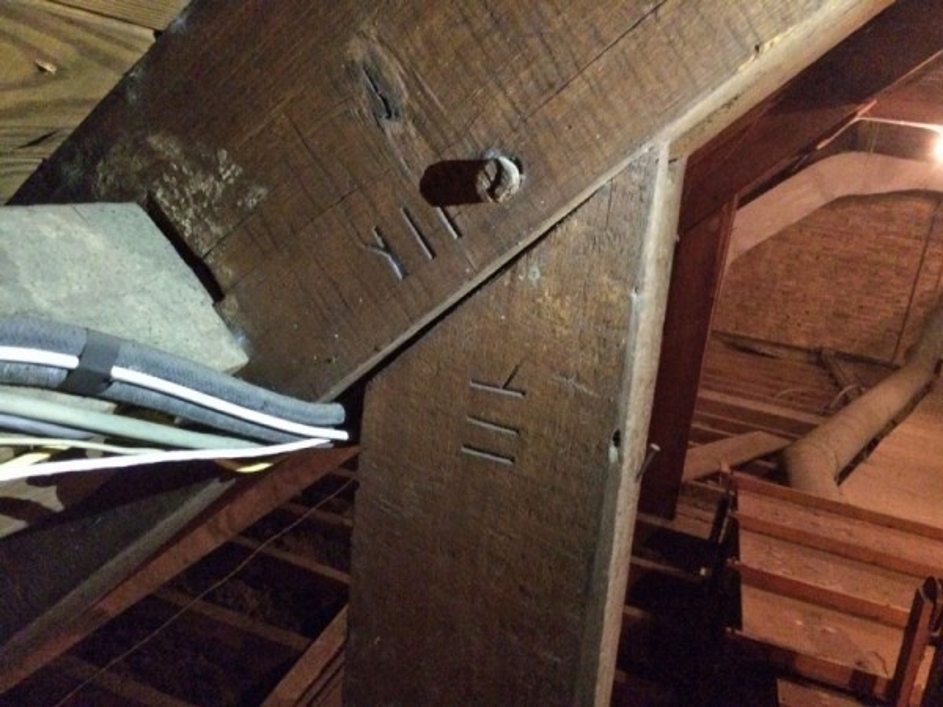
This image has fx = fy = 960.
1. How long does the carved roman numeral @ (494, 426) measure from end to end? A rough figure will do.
74 millimetres
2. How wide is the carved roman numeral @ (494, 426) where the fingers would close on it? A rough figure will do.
41 millimetres
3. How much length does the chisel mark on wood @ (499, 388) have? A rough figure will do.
41 millimetres
